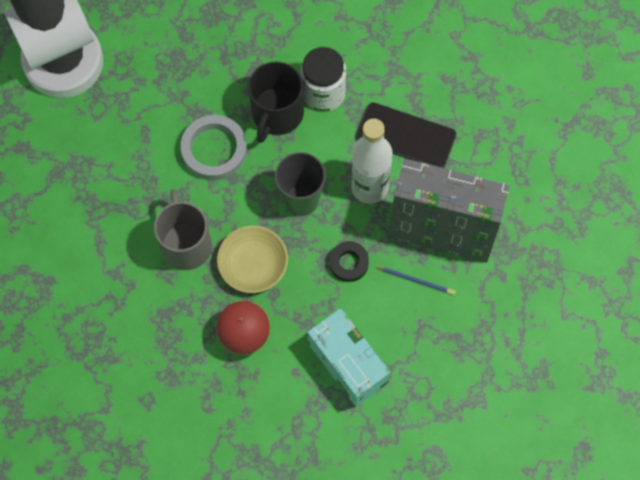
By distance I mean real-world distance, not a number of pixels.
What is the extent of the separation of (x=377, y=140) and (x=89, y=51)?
1.815ft

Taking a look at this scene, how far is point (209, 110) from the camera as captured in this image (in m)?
2.297

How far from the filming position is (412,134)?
2.271 metres

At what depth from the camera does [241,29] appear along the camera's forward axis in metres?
2.345

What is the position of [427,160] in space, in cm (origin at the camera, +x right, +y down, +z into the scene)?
(17.3, -12.8, 225.5)

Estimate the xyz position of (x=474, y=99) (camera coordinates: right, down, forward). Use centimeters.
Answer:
(25.4, -23.1, 229.9)

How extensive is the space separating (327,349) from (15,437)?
0.494m

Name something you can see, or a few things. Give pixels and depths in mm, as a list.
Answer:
- phone (412, 135): 2270 mm

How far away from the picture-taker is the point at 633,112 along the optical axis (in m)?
2.288

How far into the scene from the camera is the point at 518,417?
6.974 ft

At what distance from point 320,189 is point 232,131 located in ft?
0.697

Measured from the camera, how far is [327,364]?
2122mm

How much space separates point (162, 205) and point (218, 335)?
0.254 metres

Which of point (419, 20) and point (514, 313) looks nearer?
point (514, 313)

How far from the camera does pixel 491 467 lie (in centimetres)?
210.1

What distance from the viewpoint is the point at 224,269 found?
2.189m
